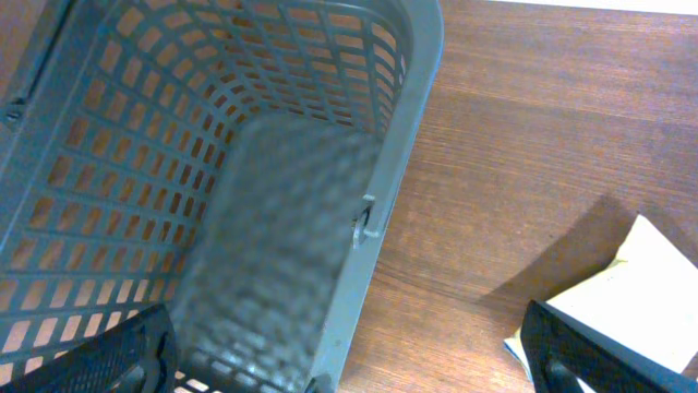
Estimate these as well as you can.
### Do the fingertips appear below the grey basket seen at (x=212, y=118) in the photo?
Yes.

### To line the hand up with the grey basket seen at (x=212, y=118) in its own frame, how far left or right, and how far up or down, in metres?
It's 0.178 m left and 0.037 m down in the gripper's frame.

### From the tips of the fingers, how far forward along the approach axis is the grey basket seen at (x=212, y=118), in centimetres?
About 38.3 cm along the axis.

